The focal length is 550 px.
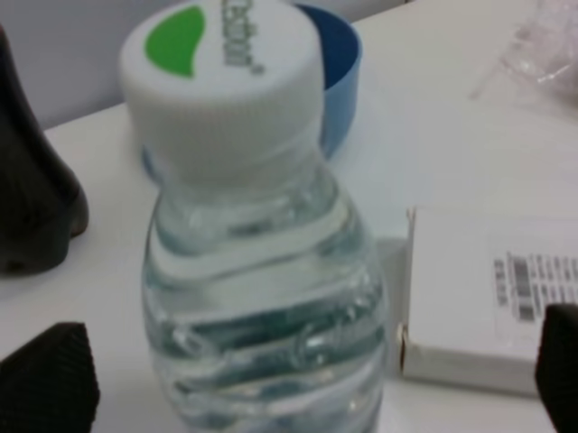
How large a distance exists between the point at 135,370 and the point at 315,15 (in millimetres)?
273

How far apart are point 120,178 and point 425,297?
22.7cm

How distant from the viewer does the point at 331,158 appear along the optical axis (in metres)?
0.386

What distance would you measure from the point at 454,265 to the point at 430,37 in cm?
30.6

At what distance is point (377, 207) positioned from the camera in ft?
1.141

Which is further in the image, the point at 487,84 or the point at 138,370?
the point at 487,84

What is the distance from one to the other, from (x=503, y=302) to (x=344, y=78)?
0.543ft

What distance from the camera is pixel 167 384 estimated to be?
0.260 metres

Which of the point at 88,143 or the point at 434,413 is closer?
the point at 434,413

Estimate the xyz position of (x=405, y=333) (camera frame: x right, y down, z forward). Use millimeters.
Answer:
(50, 52, 247)

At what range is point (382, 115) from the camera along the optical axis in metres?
0.425

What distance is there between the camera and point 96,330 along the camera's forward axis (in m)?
0.289

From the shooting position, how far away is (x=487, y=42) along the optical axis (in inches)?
19.64

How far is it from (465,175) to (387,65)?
0.154 m

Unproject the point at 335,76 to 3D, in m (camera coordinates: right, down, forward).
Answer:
(0.031, -0.105, 0.406)

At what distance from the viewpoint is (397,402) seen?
25.7 centimetres

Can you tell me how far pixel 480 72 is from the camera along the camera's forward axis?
466 millimetres

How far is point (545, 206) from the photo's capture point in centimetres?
34.5

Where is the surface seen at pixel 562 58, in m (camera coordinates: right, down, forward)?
(0.231, -0.138, 0.477)

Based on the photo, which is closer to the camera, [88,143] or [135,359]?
[135,359]

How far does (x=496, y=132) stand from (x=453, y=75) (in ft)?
0.275
